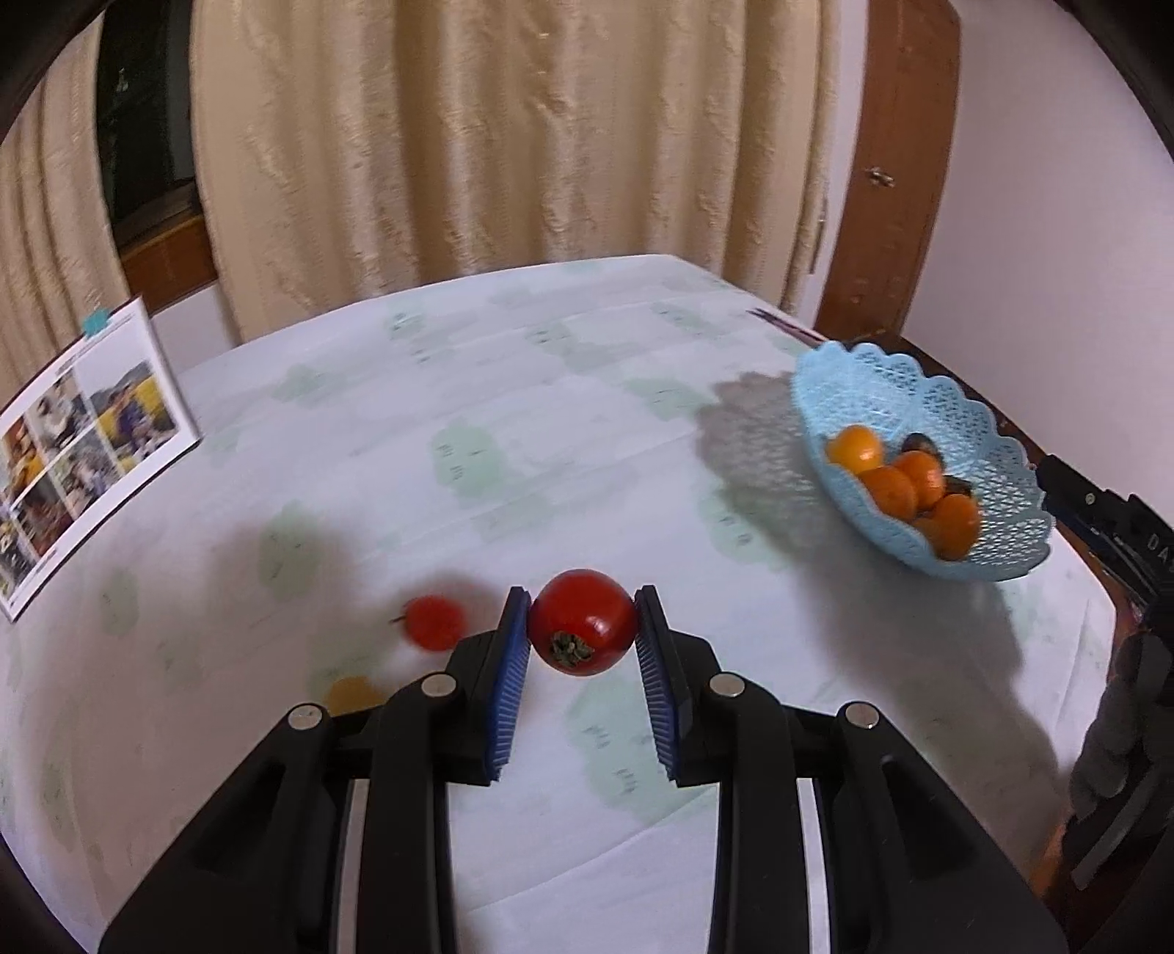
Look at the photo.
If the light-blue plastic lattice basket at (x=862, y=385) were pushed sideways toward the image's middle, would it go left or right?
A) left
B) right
A

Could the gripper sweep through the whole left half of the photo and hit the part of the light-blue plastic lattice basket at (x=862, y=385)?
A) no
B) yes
A

